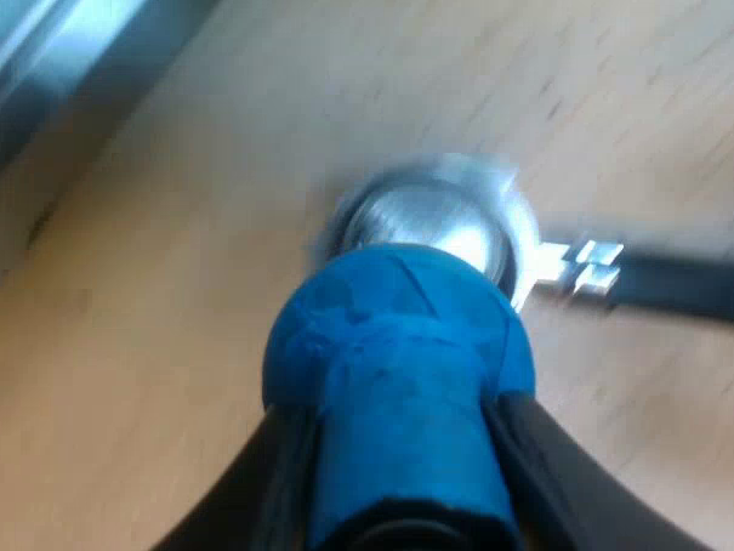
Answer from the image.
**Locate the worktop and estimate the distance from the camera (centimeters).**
column 194, row 294, 23 centimeters

